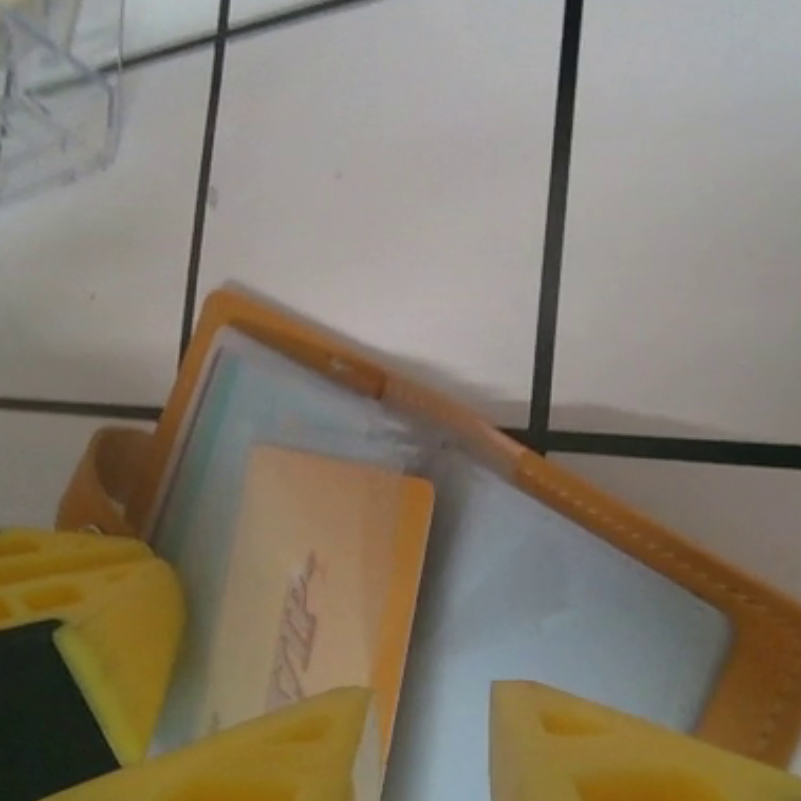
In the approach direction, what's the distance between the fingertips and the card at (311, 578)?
60mm.
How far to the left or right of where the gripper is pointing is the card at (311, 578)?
Left: 22mm.
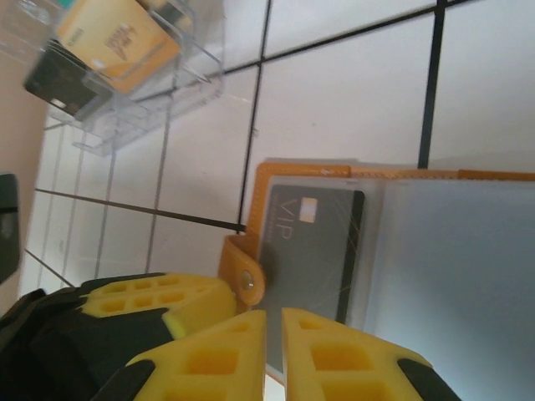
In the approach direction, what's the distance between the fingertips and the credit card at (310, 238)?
57mm.
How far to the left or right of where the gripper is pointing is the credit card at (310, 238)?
Right: 17mm.
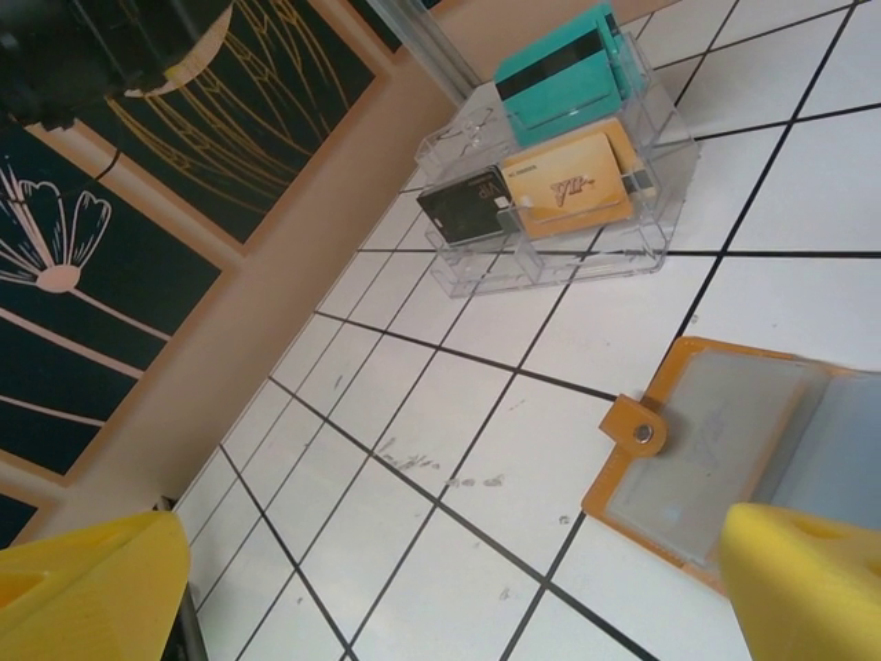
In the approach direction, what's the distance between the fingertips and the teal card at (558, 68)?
313mm.
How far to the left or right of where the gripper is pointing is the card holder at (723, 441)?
Right: 118mm.
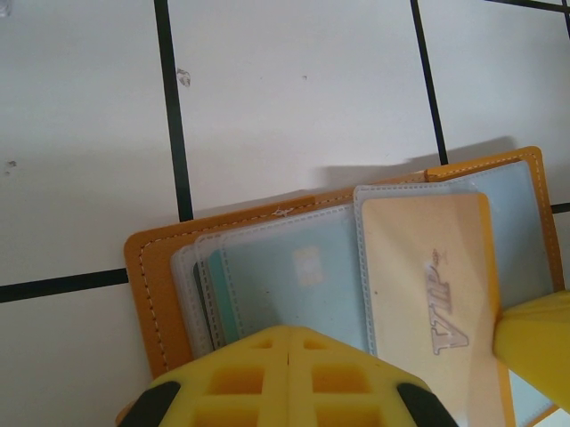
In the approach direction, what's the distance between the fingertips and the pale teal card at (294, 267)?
13mm.
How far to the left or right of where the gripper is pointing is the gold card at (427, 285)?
Right: 45mm.
